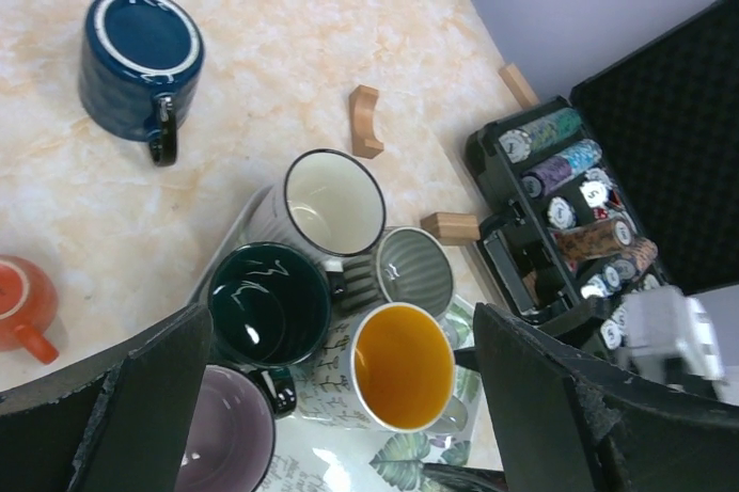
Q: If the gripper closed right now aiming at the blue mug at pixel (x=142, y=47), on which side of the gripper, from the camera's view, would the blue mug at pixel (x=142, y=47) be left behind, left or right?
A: left
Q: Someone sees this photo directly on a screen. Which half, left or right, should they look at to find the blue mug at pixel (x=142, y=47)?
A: left
